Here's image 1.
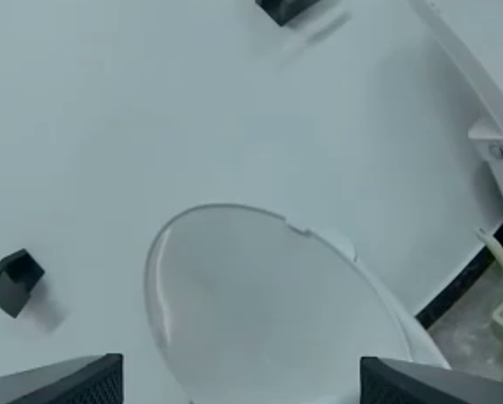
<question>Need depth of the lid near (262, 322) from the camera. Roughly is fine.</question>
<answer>36 centimeters</answer>
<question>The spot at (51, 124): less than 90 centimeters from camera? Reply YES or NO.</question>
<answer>YES</answer>
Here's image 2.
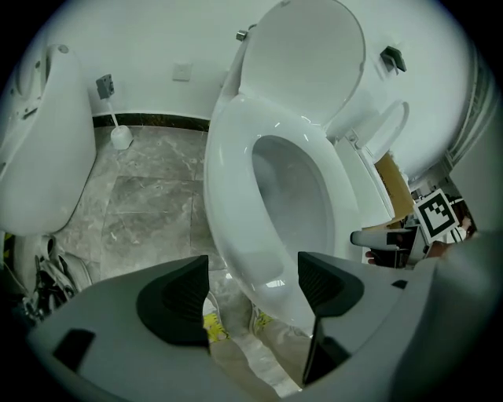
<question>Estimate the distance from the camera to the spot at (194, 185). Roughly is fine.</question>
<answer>53 centimeters</answer>
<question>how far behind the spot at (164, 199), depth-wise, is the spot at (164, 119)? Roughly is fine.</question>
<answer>9 centimeters</answer>
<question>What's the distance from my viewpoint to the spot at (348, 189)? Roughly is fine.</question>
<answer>26 centimeters</answer>
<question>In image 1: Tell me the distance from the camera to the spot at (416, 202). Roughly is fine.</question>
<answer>69 centimeters</answer>
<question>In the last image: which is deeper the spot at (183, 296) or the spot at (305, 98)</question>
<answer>the spot at (305, 98)</answer>
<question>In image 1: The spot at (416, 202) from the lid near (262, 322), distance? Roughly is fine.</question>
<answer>59 centimeters</answer>
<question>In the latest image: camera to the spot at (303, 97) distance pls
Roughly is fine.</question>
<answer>27 centimeters</answer>
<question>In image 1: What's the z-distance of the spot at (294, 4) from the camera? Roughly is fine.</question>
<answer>59 centimeters</answer>
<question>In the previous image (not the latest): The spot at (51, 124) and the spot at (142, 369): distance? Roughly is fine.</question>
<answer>78 centimeters</answer>
